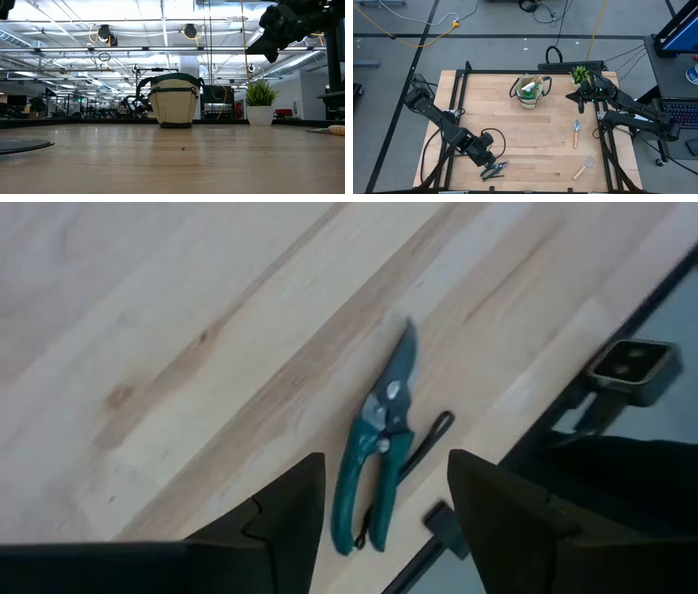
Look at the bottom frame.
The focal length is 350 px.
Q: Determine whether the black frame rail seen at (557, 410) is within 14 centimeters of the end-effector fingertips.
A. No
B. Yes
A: A. No
